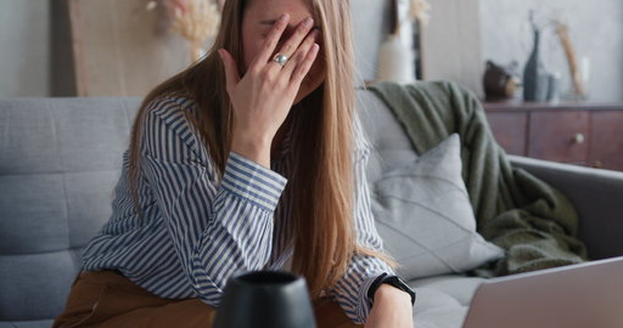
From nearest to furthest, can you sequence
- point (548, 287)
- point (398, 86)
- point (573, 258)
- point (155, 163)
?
point (548, 287), point (155, 163), point (573, 258), point (398, 86)

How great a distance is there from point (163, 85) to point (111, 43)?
1631mm

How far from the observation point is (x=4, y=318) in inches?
70.7

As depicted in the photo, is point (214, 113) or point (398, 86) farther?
point (398, 86)

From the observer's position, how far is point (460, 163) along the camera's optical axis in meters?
2.33

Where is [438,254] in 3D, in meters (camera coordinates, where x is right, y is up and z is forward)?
(0.34, -0.24, 2.15)

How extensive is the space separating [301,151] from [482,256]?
959 millimetres

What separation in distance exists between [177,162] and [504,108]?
90.5 inches

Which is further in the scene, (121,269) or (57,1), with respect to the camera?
(57,1)

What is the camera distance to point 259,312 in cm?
50

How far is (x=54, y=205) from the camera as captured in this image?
6.10ft

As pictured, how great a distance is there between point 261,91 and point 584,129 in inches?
110

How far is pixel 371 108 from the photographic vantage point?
2437mm

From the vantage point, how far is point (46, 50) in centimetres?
292

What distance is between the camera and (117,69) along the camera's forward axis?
2.90 meters

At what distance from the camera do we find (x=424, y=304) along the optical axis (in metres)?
1.92

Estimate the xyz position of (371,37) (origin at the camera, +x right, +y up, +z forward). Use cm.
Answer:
(27, 57, 358)

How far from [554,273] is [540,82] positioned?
3.01m

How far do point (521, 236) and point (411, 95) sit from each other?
1.82ft

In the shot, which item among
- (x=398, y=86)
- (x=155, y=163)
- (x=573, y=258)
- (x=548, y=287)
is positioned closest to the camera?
(x=548, y=287)

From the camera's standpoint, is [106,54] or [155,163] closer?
[155,163]

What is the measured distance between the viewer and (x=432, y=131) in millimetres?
2445

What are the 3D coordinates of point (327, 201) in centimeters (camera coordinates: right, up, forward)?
(3, -6, 130)
